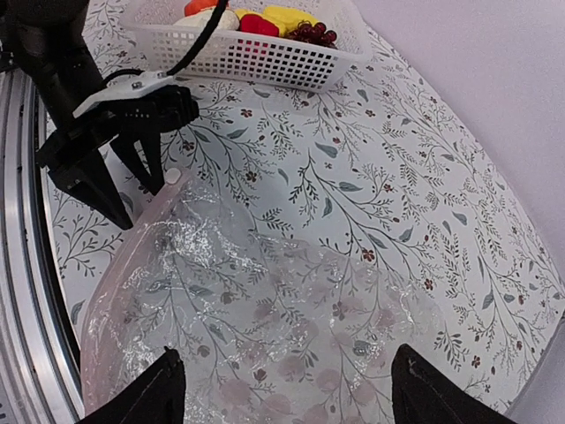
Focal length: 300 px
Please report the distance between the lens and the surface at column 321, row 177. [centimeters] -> The surface at column 321, row 177 sits about 37.1 cm away.
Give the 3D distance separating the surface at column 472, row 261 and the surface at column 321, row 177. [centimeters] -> Straight line: 24.9 cm.
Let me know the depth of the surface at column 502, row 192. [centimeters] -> Around 45.7 cm.
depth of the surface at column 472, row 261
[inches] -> It's roughly 14.4 in from the lens.
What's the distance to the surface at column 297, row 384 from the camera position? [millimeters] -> Estimated at 253 mm.
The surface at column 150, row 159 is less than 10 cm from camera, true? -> no
